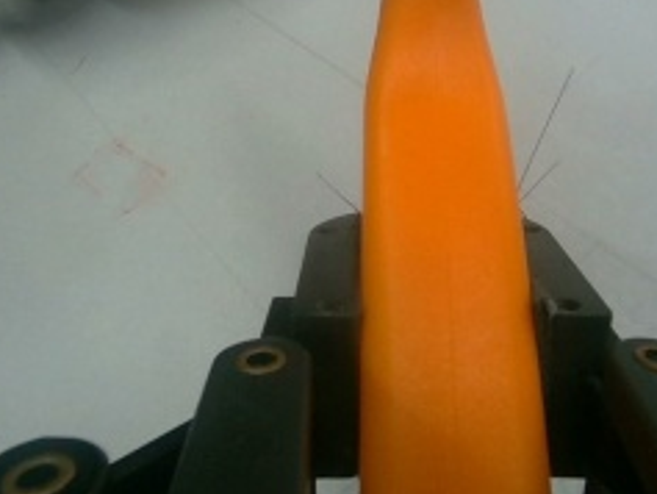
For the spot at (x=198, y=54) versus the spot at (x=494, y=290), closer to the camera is the spot at (x=494, y=290).
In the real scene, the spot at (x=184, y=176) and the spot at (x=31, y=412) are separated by 10.5 cm, point to point.
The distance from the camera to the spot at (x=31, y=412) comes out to 22.0 cm.
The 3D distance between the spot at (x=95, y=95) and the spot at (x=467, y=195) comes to 26.8 cm.
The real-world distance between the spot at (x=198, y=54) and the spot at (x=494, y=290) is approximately 25.8 cm.
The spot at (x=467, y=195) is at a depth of 8.5 cm.
